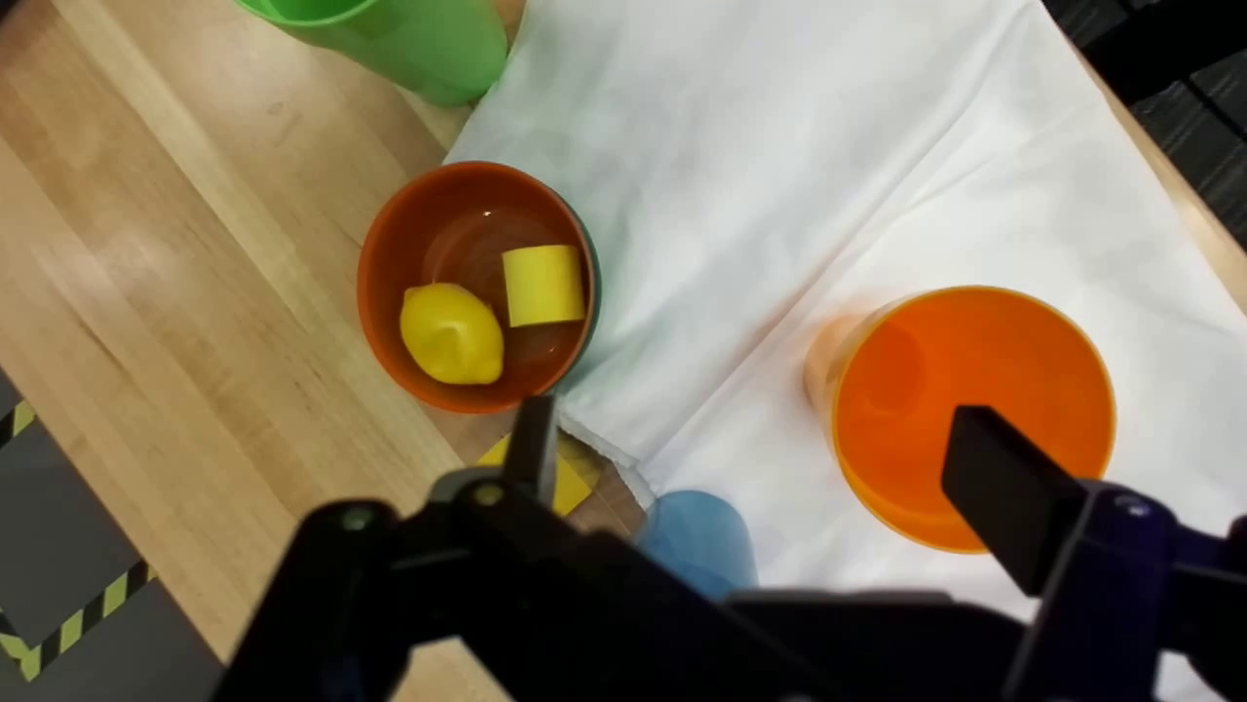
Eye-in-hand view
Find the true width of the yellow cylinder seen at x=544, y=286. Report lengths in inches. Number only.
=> 1.4
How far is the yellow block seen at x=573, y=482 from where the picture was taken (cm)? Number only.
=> 35.5
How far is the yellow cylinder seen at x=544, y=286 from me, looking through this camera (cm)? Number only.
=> 33.9
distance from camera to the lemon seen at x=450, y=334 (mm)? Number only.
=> 344
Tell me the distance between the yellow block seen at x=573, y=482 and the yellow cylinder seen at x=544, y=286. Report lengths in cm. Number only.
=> 9.8
